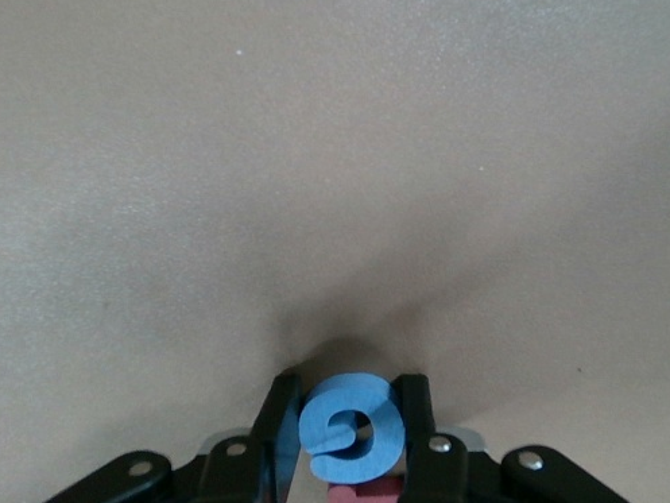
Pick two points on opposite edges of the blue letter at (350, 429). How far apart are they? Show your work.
True span ≈ 3.1 cm
Opposite edges: (334, 377), (367, 481)
Apparent span = √((367 - 334)² + (481 - 377)²) = 109 px
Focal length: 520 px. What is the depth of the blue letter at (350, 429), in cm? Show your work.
Depth = focal length × true span / apparent span = 520 × 3.1 / 109 = 14.8 cm
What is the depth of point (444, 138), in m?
0.144
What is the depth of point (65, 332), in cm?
15.4
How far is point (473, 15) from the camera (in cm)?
13.9
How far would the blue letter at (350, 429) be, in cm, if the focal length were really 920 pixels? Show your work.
Depth = focal length × true span / apparent span = 920 × 3.1 / 109 = 26.2 cm
